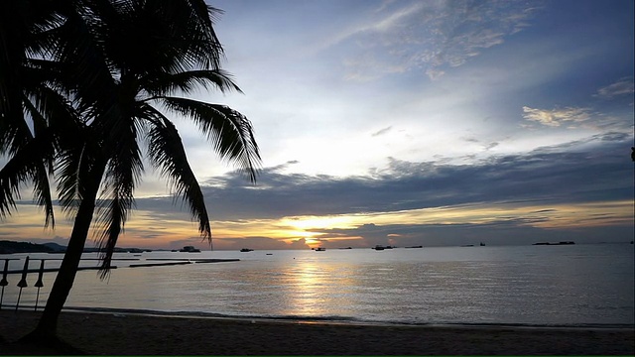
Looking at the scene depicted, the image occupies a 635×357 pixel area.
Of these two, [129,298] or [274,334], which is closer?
[274,334]

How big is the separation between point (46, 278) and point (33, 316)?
46050 mm

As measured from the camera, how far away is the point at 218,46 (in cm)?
963

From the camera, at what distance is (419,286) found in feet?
155

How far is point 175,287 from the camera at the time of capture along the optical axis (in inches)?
1761

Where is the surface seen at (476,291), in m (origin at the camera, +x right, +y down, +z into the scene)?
(14.81, 10.47, 40.66)

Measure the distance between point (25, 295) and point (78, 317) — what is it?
21305mm

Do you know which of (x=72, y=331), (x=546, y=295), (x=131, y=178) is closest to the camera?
(x=131, y=178)

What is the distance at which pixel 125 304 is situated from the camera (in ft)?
95.3

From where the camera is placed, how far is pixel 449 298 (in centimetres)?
3441

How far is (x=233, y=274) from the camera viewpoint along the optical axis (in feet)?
243

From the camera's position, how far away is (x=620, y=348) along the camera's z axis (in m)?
12.2

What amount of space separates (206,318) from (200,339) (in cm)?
568

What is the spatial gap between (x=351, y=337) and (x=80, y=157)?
9461 mm

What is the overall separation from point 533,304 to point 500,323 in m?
12.7

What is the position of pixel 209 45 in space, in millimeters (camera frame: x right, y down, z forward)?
(-2335, -2894, 9484)

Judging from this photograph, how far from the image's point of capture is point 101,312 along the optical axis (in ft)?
65.2

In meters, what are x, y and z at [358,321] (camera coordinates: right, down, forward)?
(1.93, 6.73, 20.53)

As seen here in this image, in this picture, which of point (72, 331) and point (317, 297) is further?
point (317, 297)

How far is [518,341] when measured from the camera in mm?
13398

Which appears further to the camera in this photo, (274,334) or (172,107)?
(274,334)

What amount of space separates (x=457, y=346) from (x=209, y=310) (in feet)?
59.3

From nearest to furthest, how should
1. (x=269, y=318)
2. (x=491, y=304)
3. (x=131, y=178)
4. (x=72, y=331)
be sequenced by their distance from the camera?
(x=131, y=178) < (x=72, y=331) < (x=269, y=318) < (x=491, y=304)
